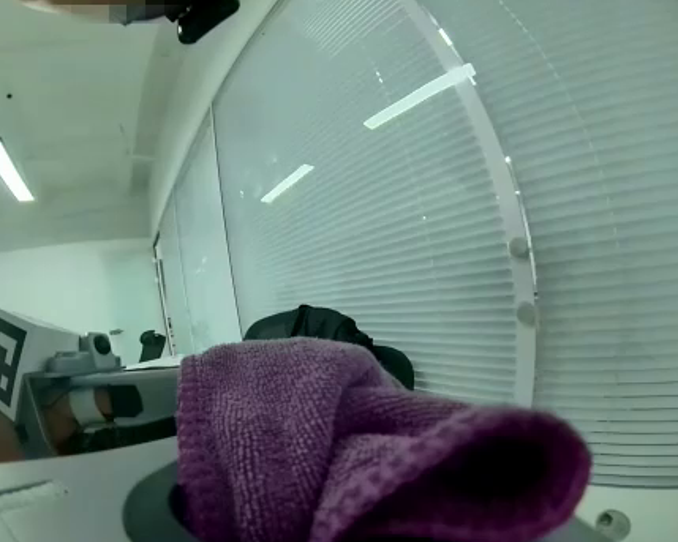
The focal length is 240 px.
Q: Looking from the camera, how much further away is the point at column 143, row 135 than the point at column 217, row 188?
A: 0.97 metres.
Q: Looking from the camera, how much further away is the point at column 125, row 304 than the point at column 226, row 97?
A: 1.67 metres.
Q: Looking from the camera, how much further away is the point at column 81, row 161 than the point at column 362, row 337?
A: 1.39 metres.
